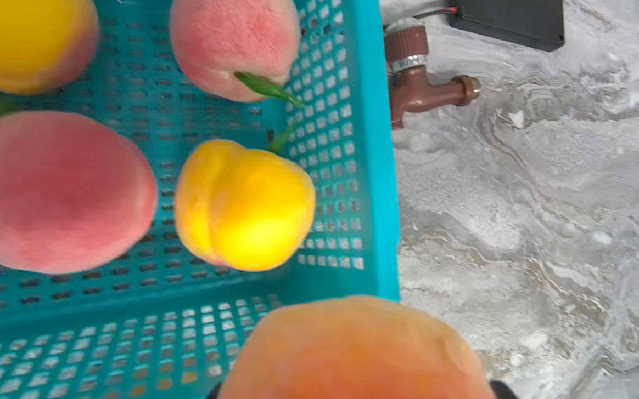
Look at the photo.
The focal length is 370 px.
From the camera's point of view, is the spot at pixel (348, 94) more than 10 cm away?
Yep
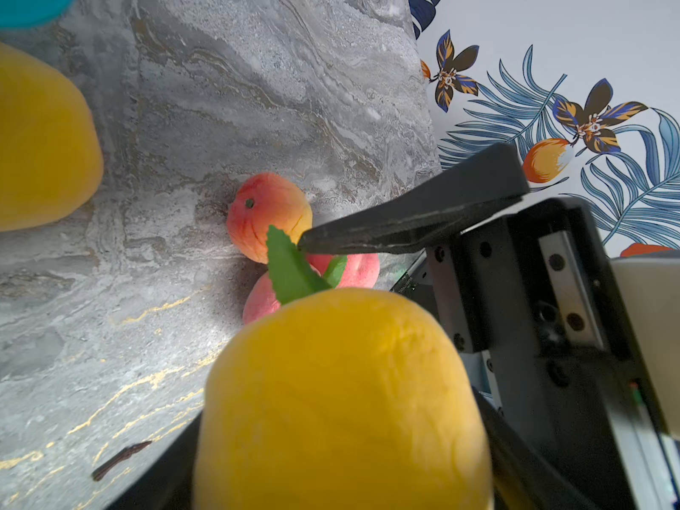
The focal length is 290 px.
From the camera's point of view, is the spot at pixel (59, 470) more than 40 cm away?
Nope
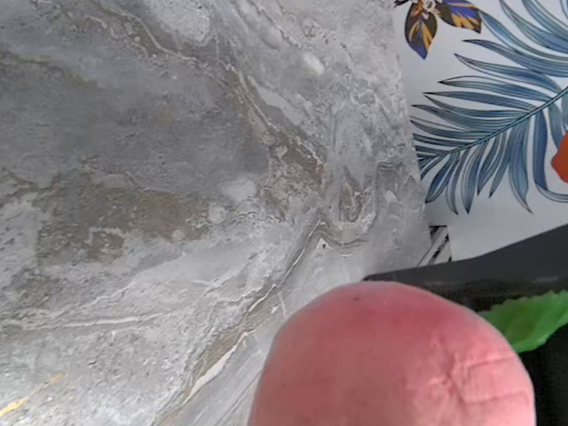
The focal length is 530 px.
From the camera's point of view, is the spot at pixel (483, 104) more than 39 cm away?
Yep
